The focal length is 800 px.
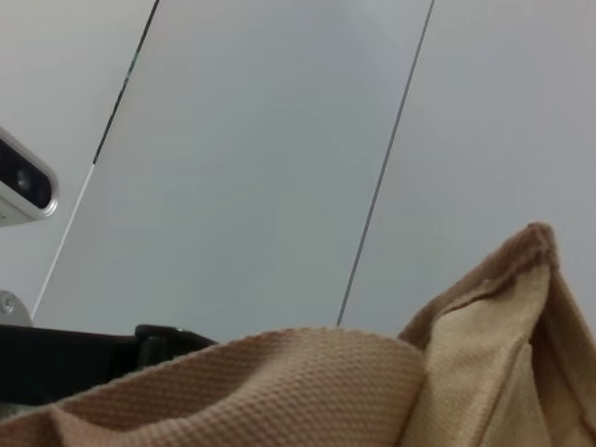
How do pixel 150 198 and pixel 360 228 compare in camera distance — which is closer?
pixel 360 228

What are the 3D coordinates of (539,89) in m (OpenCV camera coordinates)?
(0.211, -0.117, 0.715)

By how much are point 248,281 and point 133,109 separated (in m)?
0.335

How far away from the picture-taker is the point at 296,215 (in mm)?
798

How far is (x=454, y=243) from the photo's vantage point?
27.29 inches

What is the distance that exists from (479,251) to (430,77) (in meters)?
0.199

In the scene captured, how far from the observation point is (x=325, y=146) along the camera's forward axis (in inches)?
32.15

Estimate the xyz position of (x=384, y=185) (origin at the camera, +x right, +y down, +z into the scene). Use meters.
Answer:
(0.081, -0.036, 0.758)

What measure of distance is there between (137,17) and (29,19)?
0.564ft

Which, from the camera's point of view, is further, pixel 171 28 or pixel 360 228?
pixel 171 28

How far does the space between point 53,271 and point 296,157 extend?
33.8cm

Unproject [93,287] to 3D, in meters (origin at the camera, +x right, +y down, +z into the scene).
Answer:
(-0.232, 0.072, 0.908)

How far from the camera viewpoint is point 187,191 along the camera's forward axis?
2.936 ft

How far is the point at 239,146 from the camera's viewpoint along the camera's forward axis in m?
0.882

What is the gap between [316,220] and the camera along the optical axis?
2.564 ft

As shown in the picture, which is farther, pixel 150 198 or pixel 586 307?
pixel 150 198

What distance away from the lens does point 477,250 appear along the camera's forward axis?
678 millimetres

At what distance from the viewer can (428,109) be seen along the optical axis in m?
0.769

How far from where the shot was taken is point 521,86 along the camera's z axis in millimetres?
726

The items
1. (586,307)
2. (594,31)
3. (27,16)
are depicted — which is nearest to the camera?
(586,307)

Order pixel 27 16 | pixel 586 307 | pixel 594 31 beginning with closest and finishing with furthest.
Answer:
pixel 586 307
pixel 594 31
pixel 27 16

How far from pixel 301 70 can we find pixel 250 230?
0.624ft

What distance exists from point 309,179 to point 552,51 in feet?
0.832
